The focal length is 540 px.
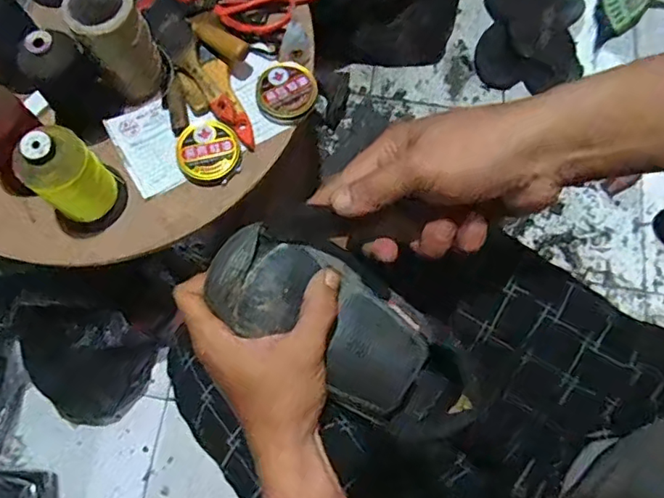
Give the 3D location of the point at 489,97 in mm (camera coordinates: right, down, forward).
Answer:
(299, -291, 1048)

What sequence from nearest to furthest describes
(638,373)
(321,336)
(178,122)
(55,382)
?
(321,336), (638,373), (178,122), (55,382)

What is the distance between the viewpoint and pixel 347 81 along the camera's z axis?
99.6 cm

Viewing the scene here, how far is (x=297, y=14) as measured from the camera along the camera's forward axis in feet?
2.21

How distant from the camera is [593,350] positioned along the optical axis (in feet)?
1.48

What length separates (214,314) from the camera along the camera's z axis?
1.199 feet

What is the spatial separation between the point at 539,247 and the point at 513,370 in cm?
57.2

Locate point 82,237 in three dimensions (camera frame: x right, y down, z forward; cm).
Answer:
(-27.5, -1.2, 57.2)

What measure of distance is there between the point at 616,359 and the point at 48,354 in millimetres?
722

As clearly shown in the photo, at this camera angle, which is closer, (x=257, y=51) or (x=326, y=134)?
(x=257, y=51)

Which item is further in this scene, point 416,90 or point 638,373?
point 416,90

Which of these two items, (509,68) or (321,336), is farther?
(509,68)

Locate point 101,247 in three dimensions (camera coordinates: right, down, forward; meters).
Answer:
(-0.253, -0.002, 0.571)

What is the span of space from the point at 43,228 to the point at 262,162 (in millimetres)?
255

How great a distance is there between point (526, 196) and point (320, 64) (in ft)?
2.52

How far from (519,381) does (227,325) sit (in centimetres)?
24.4

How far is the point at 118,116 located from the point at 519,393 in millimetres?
506

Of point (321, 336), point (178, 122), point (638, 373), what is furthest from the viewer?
point (178, 122)

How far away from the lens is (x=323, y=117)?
1003mm

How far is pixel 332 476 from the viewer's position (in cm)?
36.6

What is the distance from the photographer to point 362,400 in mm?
397

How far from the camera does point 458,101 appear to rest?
3.426 ft

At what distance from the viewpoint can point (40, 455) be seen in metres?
0.82
